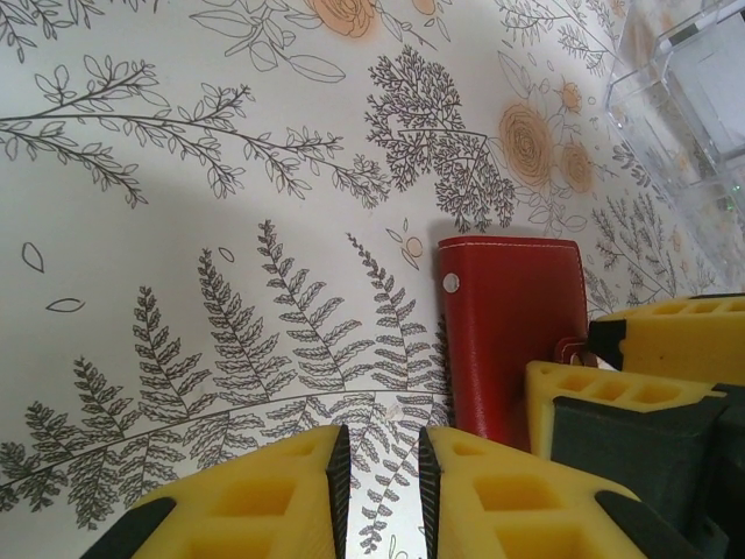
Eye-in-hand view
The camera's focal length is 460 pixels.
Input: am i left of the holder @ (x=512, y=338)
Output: yes
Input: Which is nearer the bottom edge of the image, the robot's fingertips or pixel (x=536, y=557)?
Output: pixel (x=536, y=557)
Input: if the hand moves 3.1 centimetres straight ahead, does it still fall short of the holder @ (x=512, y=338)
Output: yes
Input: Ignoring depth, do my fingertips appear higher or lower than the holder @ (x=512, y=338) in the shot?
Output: lower
